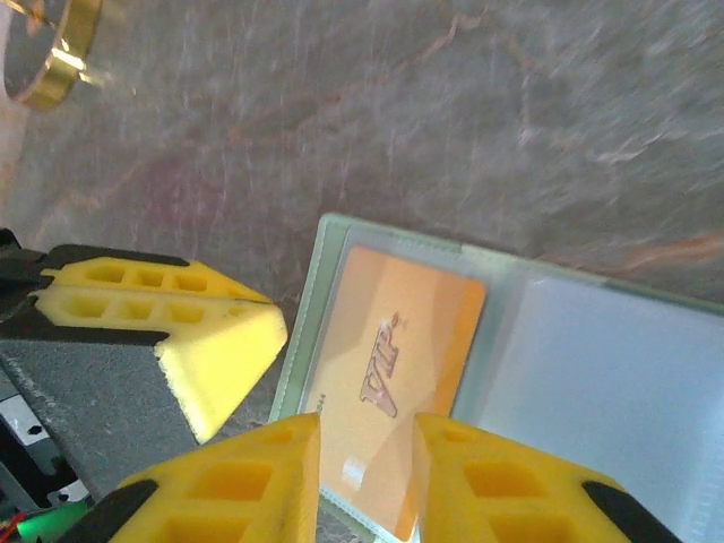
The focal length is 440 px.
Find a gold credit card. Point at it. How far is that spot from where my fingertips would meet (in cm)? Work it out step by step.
Where the fingertips would meet: at (368, 434), depth ≈ 9.3 cm
Gold credit card: at (396, 339), depth ≈ 15.3 cm
Forward = object depth - fingertip depth = 15.3 - 9.3 = 6.0 cm
Right of the fingertips ≈ 1.0 cm
Down from the fingertips ≈ -1.0 cm
Straight-line distance = √(forward² + right² + down²) = √(6.0² + 1.0² + (-1.0)²) = 6.2 cm
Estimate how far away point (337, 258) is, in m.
0.177
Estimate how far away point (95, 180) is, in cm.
31.9
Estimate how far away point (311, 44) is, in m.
0.202
